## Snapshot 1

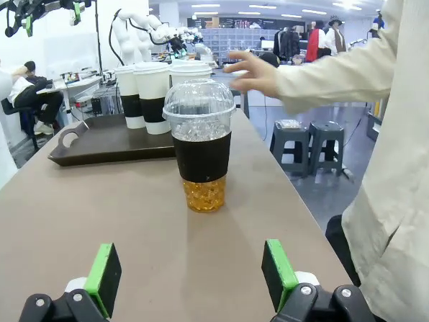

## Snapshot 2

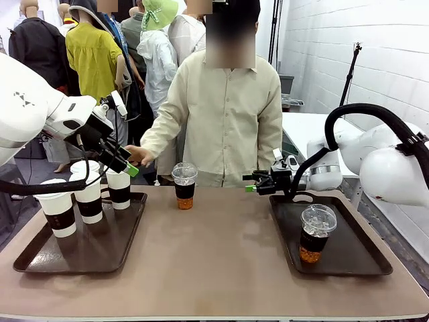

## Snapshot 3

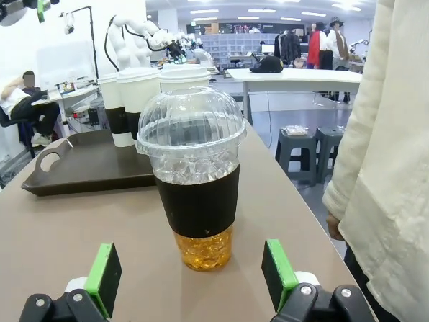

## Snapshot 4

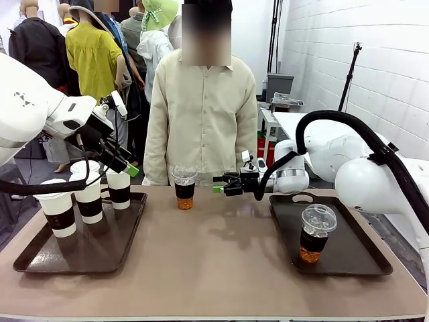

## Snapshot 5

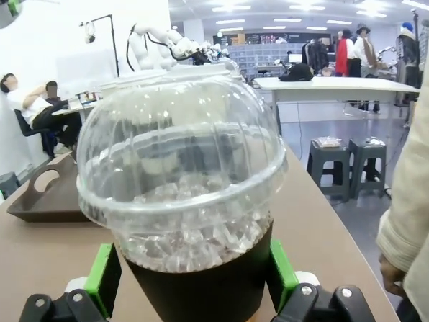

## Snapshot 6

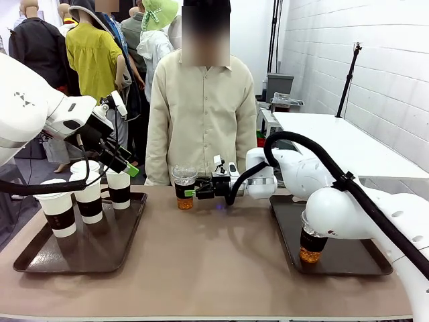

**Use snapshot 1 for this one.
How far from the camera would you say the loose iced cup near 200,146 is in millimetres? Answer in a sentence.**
The estimated depth of the loose iced cup near 200,146 from the camera is 307 mm.

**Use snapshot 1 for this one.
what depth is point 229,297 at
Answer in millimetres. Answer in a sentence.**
The camera sees point 229,297 at a depth of 235 mm.

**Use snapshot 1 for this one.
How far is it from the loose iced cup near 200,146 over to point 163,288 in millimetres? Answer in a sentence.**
The loose iced cup near 200,146 and point 163,288 sit about 166 mm from each other.

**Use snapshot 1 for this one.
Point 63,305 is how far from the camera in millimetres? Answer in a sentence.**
The estimated depth of point 63,305 from the camera is 79 mm.

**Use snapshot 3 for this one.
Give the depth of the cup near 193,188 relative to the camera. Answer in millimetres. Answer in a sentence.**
The depth of the cup near 193,188 is 199 mm.

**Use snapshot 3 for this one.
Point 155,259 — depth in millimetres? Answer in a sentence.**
Point 155,259 sits 274 mm from the camera.

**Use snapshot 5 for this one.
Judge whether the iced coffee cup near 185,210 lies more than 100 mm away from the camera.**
no

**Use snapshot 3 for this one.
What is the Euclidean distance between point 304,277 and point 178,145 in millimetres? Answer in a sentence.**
As the crow flies, point 304,277 to point 178,145 is 121 mm.

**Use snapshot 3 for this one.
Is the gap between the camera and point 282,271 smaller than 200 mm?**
yes

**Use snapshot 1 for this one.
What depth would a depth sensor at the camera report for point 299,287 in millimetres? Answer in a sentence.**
Point 299,287 sits 86 mm from the camera.

